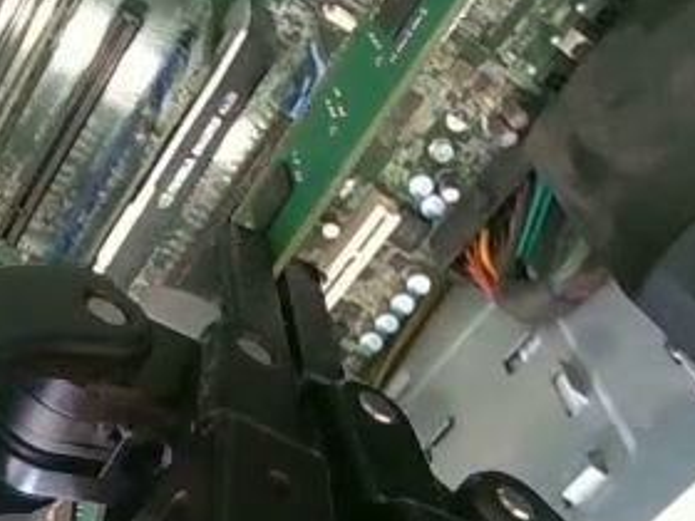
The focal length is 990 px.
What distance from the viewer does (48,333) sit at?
10.4cm

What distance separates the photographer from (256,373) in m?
0.120

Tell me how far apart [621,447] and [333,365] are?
12.4 centimetres

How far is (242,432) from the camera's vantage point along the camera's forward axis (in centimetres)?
9.9

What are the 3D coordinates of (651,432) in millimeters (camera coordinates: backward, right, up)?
(-236, 69, -40)

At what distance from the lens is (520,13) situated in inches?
12.46

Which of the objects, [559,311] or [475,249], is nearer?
[559,311]

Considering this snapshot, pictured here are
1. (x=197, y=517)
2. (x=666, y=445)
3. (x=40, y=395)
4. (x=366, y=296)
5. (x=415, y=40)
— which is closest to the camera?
(x=197, y=517)

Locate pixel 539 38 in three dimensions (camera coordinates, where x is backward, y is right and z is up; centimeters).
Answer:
(-32.0, 5.8, 6.7)

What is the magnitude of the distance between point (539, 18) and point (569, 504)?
0.495 feet

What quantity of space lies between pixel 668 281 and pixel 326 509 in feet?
0.480

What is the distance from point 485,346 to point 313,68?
0.332ft

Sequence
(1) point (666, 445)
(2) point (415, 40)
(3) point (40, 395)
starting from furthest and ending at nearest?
(1) point (666, 445) → (2) point (415, 40) → (3) point (40, 395)

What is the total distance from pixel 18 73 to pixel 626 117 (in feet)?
0.587

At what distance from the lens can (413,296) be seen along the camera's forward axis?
351mm

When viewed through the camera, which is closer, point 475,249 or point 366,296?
point 475,249

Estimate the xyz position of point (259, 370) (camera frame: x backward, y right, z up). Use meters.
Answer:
(-0.121, -0.011, -0.014)

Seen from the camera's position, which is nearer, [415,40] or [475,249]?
[415,40]

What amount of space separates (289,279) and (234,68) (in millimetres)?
100

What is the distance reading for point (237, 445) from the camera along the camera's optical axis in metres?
0.097

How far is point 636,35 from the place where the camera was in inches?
11.08

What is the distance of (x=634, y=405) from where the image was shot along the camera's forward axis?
246 millimetres

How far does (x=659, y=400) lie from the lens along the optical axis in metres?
0.239
